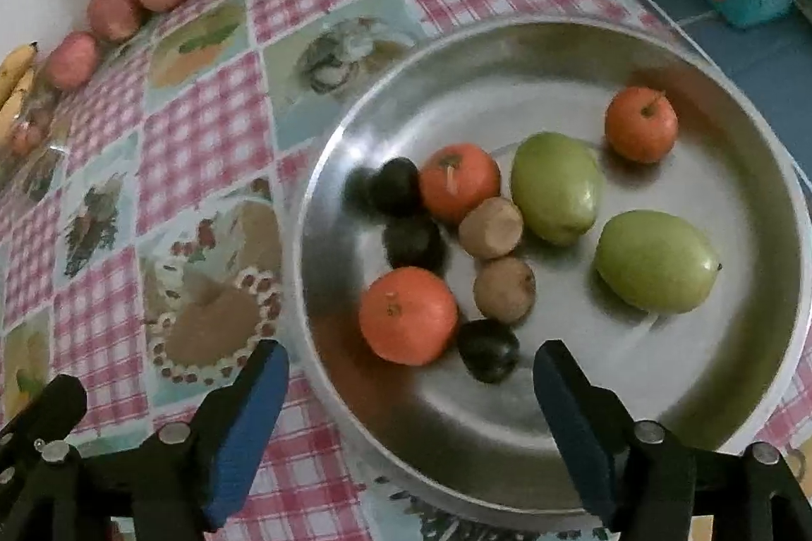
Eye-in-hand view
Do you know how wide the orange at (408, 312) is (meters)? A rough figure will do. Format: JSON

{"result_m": 0.04}

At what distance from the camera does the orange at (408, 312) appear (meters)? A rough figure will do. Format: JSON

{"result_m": 0.16}

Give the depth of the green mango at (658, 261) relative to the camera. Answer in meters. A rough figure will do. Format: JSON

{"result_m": 0.14}

